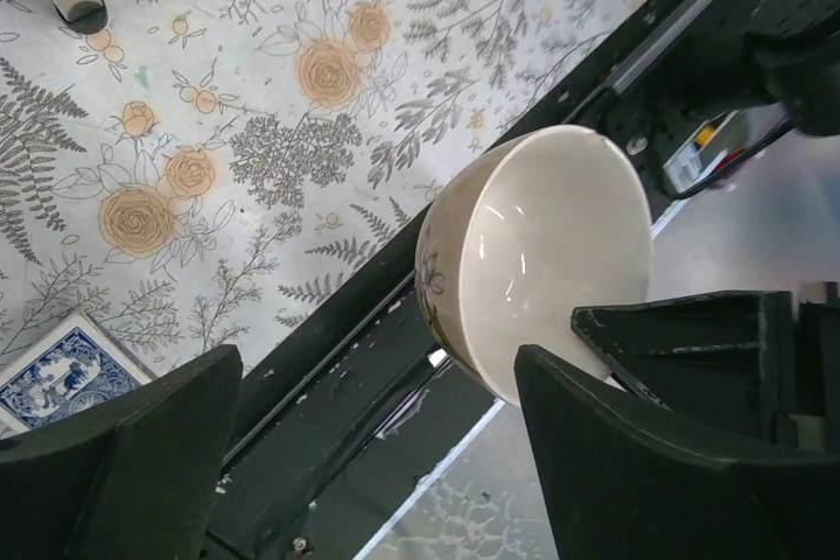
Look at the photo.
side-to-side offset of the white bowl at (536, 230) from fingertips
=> Right by 7.4 centimeters.
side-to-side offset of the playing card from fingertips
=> Left by 16.8 centimeters.
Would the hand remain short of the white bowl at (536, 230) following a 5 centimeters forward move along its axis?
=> Yes.
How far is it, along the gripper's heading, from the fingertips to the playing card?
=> 5.7 centimeters.
